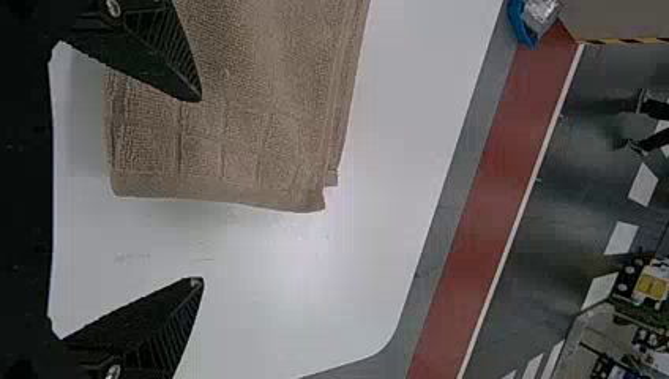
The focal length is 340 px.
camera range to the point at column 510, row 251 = 9 ft.
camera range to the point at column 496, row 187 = 8 ft.
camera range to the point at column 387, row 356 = 7 ft.
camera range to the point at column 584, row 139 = 10 ft.
